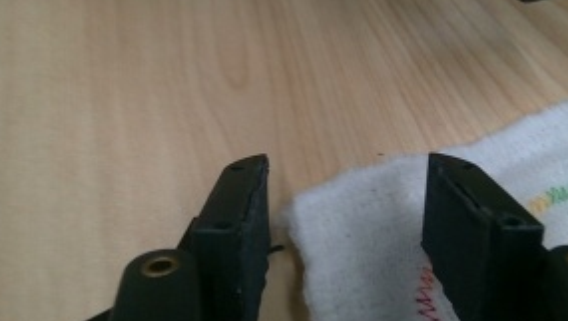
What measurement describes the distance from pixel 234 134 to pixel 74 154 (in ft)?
0.14

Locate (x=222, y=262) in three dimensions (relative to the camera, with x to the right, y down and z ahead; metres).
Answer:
(-0.009, 0.016, 0.068)

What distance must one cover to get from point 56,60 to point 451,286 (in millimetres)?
131

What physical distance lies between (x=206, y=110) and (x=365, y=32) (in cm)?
6.0

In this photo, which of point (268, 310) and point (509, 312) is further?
point (268, 310)

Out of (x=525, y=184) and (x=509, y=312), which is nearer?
(x=509, y=312)

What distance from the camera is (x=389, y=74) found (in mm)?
136

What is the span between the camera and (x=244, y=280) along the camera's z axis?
2.75 inches

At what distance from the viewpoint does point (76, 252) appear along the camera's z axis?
0.365ft

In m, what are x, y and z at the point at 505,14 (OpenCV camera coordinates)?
(0.079, -0.052, 0.149)

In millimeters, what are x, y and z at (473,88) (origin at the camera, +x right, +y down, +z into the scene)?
(60, -23, 134)

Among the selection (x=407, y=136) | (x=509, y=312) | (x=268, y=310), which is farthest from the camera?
(x=407, y=136)

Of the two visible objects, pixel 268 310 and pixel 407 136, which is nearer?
pixel 268 310

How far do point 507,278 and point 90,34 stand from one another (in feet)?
0.46

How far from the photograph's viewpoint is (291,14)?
0.15 meters

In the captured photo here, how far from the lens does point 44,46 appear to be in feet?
0.47

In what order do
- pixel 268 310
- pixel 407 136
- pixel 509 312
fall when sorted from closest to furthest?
pixel 509 312 → pixel 268 310 → pixel 407 136

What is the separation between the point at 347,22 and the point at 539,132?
71 mm

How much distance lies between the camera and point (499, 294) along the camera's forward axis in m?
0.07

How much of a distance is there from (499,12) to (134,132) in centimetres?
13.0

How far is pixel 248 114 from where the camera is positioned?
5.11 inches

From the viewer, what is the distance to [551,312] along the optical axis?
2.32 inches

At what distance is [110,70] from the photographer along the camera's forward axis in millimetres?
138
